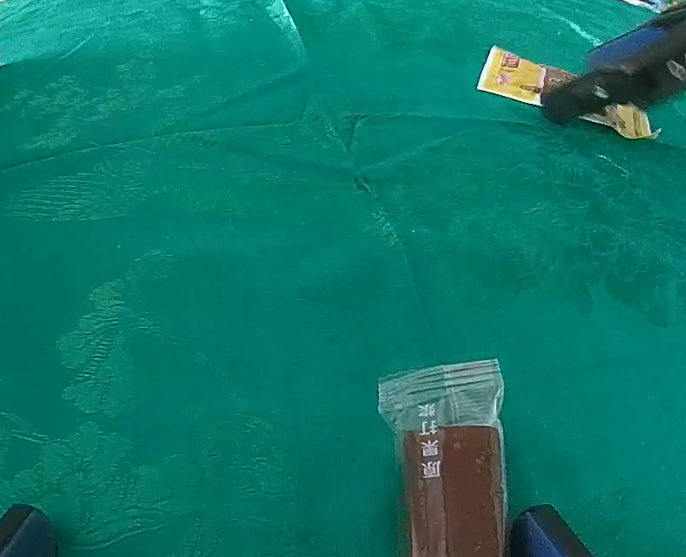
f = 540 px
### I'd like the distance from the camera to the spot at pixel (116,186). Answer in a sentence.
The camera sees the spot at pixel (116,186) at a depth of 7.1 inches.

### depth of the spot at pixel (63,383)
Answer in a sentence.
Measured from the camera, the spot at pixel (63,383) is 4.8 inches away.

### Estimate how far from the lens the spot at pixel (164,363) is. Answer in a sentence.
Relative to the camera, the spot at pixel (164,363) sits at a depth of 5.1 inches.

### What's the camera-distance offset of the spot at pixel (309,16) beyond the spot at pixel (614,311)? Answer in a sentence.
The additional distance from the camera to the spot at pixel (309,16), beyond the spot at pixel (614,311), is 6.3 inches.

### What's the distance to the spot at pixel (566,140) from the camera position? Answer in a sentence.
The spot at pixel (566,140) appears at a camera distance of 9.2 inches.

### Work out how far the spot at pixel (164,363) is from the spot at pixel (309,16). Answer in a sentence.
The spot at pixel (164,363) and the spot at pixel (309,16) are 10.6 inches apart.

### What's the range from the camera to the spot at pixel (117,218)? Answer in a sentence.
From the viewpoint of this photo, the spot at pixel (117,218) is 6.6 inches away.

